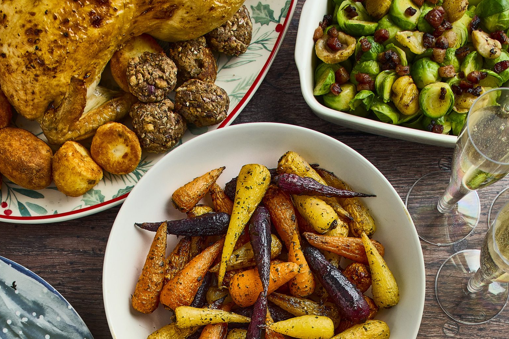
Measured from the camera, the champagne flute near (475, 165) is 0.417 meters away.
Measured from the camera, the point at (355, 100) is 0.474 meters away.
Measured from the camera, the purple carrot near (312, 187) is 0.445 meters away.
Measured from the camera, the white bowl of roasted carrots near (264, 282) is 0.429 meters away.
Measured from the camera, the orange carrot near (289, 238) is 0.454 meters away.
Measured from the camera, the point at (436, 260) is 0.516 meters away.
